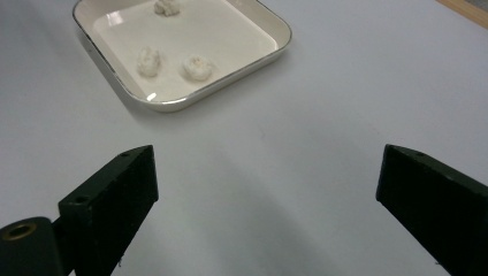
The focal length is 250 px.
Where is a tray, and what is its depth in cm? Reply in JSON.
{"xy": [229, 31], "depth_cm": 23.6}
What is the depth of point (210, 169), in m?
0.163
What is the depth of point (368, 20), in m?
0.274
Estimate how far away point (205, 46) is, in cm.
22.2
